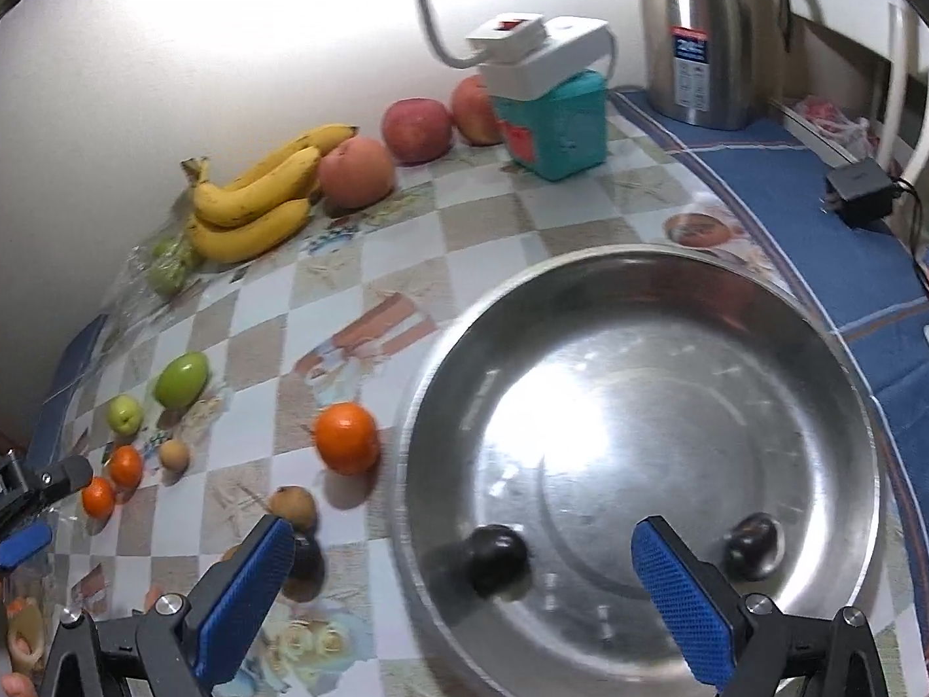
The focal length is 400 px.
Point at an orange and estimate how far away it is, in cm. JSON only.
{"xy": [343, 430], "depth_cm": 18.6}
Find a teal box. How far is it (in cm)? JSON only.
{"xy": [554, 133], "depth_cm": 24.5}
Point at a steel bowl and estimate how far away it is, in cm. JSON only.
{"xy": [616, 387], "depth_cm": 19.3}
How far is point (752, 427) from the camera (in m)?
0.161
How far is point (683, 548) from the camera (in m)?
0.084
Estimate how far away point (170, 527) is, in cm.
23.1
